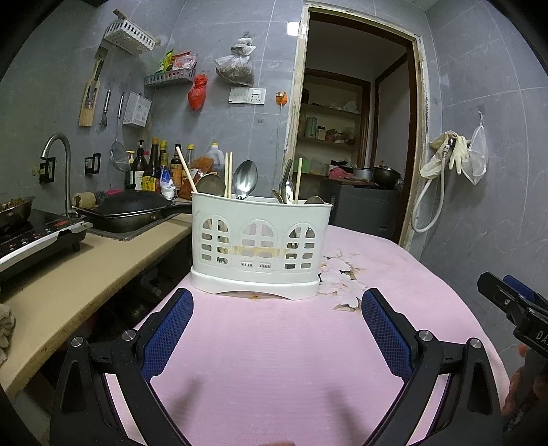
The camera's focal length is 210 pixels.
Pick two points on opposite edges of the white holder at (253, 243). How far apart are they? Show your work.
Real size ≈ 17.0 cm
Edge pixels: (192, 242), (321, 251)
Size in pixels = √((321 - 192)² + (251 - 242)²) = 129 px
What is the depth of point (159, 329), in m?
0.07
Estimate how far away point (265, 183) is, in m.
0.96
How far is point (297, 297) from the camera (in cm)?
27.5
